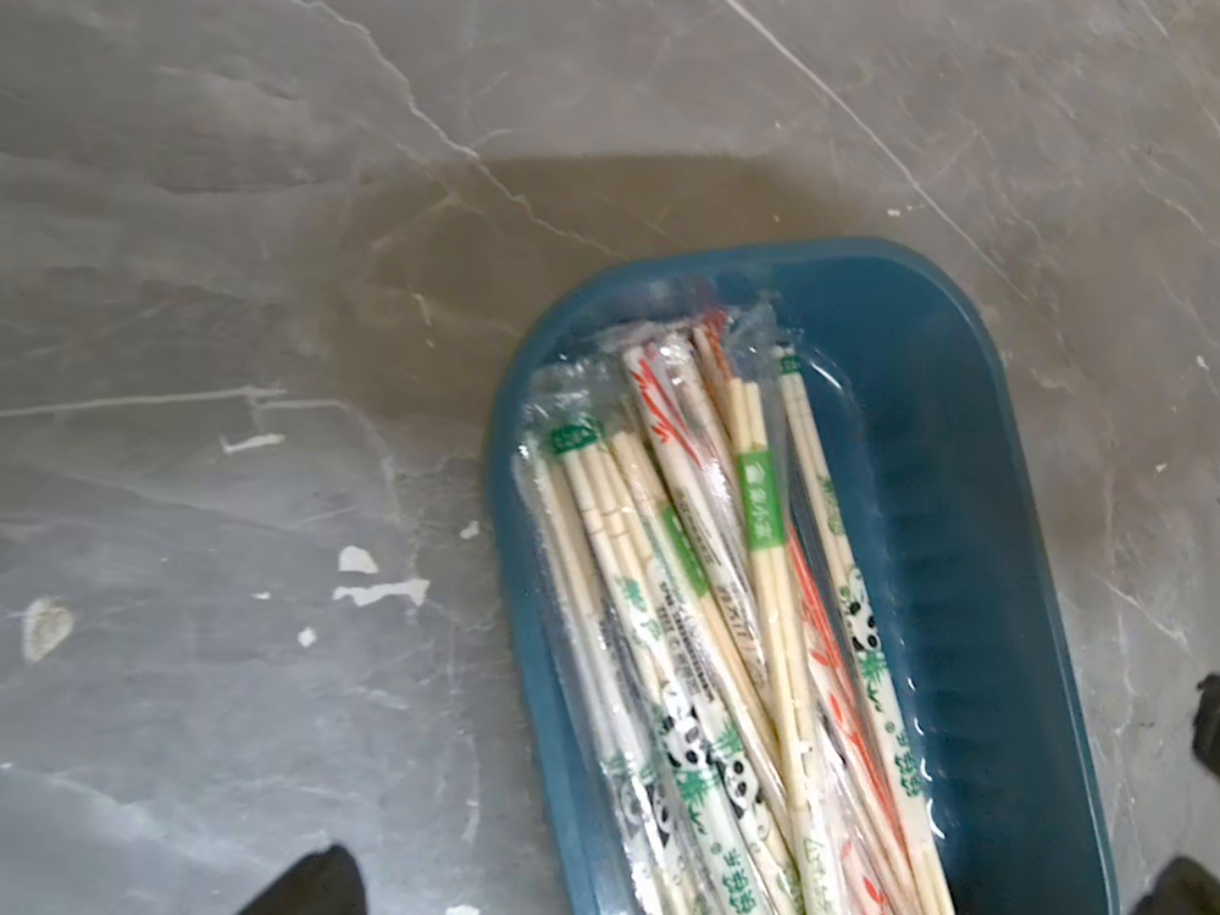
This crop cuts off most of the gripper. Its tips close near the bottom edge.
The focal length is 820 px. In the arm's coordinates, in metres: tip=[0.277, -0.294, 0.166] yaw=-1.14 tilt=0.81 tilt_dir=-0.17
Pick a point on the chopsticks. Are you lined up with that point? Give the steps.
Chopsticks: at (748, 720)
Going straight down, the gripper lands at: (448, 724)
Offset right in the picture ≈ 0.080 m
Offset up in the picture ≈ -0.003 m
Picture right, in the arm's axes = (cos(yaw), sin(yaw)) = (cos(-1.14), sin(-1.14)) = (0.418, -0.909)
Picture up, in the arm's axes = (-sin(yaw), cos(yaw)) = (0.909, 0.418)
Move = offset right × picture right + offset up × picture up = 0.080 × (0.418, -0.909) + (-0.003) × (0.909, 0.418) = (0.031, -0.074) m
New position = tip + move = (0.277, -0.294) + (0.031, -0.074) = (0.308, -0.368) m
Length of the move = √(0.031² + (-0.074)²) = 0.080 m
Lined up (within 0.02 m)? 0.080 ≥ 0.02, so no
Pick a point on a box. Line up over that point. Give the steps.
Box: at (986, 513)
Going straight down, the gripper lands at: (448, 724)
Offset right in the picture ≈ 0.156 m
Offset up in the picture ≈ 0.056 m
Picture right, in the arm's axes = (cos(yaw), sin(yaw)) = (cos(-1.14), sin(-1.14)) = (0.418, -0.909)
Picture up, in the arm's axes = (-sin(yaw), cos(yaw)) = (0.909, 0.418)
Move = offset right × picture right + offset up × picture up = 0.156 × (0.418, -0.909) + 0.056 × (0.909, 0.418) = (0.116, -0.118) m
New position = tip + move = (0.277, -0.294) + (0.116, -0.118) = (0.393, -0.412) m
Length of the move = √(0.116² + (-0.118)²) = 0.165 m
Lined up before moving (within 0.02 m)? 0.165 ≥ 0.02, so no
